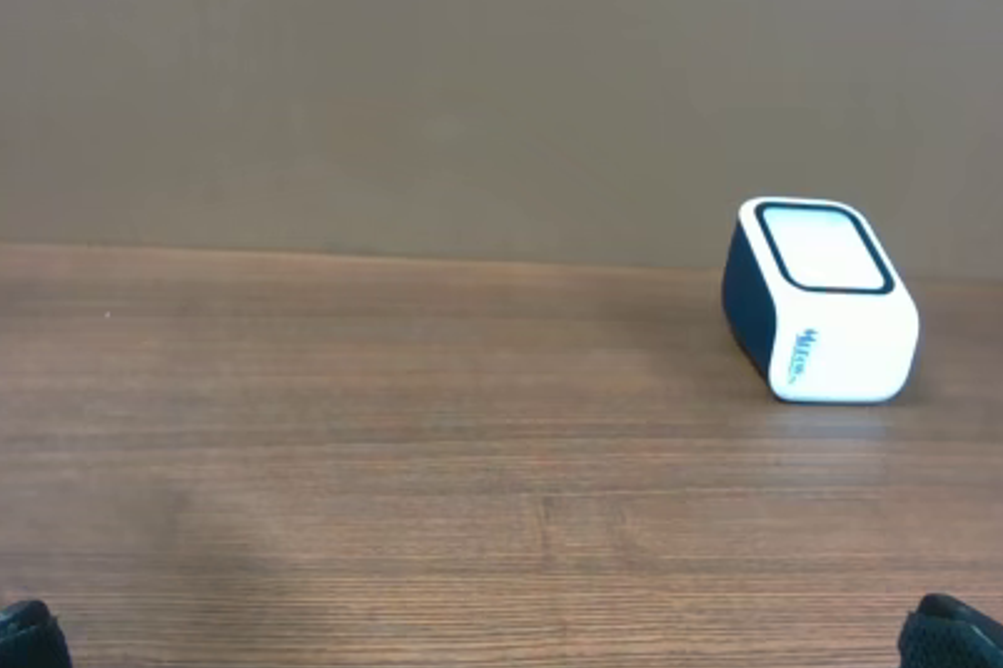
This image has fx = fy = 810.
<question>Does the white barcode scanner measure less than 20 cm from side to side? Return a boolean.</question>
<answer>True</answer>
<question>Tell me the distance from the camera to the white barcode scanner.</question>
<answer>Around 45.8 cm.</answer>
